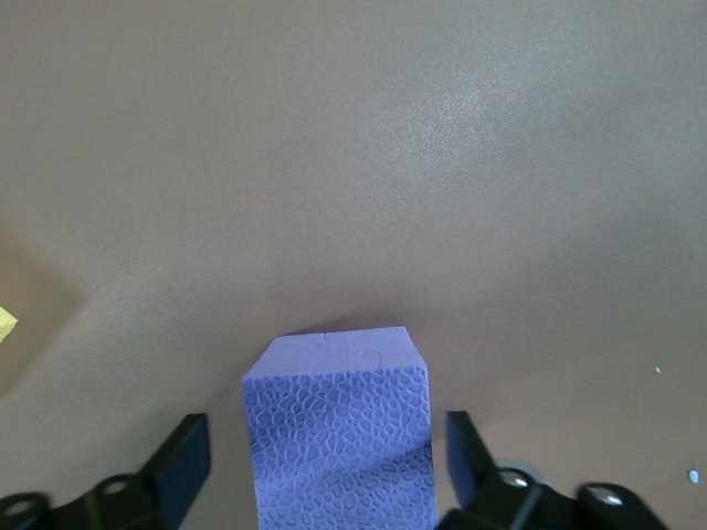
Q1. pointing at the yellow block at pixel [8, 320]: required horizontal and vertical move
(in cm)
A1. Move 14.5 centimetres to the left and 3.2 centimetres up.

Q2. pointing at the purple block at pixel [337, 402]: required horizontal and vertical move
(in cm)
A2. Move 0.5 centimetres to the right and 2.0 centimetres up.

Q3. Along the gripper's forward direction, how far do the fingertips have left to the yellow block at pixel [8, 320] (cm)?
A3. Roughly 3.2 centimetres.

